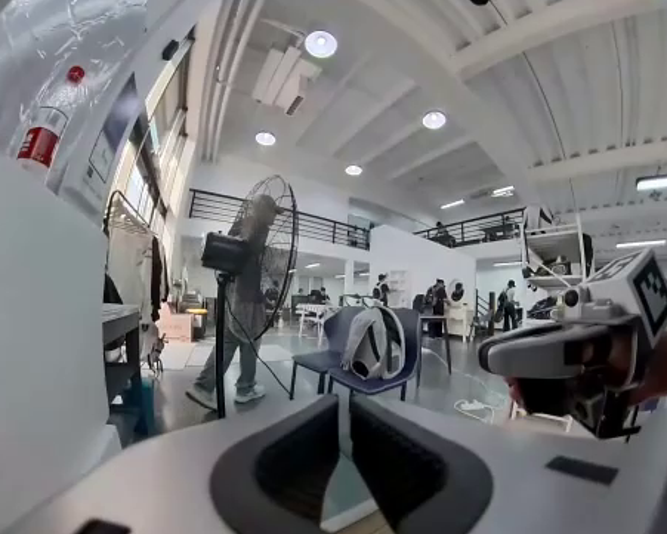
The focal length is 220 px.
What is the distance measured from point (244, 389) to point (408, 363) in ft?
4.705

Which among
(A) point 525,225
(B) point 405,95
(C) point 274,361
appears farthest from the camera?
(B) point 405,95

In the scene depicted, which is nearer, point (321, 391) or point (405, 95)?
point (321, 391)

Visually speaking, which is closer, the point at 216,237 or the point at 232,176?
the point at 216,237

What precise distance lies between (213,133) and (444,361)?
6926 mm

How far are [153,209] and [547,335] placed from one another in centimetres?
484.4

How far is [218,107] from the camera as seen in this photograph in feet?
13.588

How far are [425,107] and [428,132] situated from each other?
69.7 cm

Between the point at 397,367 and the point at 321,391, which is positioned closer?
the point at 397,367

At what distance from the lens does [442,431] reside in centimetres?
5.4

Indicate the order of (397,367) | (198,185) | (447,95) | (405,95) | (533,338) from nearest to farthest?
(533,338) → (397,367) → (447,95) → (405,95) → (198,185)

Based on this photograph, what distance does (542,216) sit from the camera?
1785mm

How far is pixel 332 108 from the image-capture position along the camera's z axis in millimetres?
4828

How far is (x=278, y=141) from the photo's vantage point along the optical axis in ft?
18.811

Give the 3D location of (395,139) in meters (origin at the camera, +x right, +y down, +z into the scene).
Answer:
(1.527, -3.228, 5.143)

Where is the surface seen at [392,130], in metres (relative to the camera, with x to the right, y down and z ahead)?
(1.452, -3.459, 5.106)

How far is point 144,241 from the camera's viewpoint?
1.594m

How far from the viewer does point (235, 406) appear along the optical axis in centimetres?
151.7

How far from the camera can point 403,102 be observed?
13.991ft

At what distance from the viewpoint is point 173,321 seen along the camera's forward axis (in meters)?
3.377

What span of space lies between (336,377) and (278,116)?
5985 mm

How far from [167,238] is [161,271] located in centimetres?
316.4

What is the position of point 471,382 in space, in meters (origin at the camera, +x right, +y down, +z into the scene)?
(1.512, 1.251, 2.005)
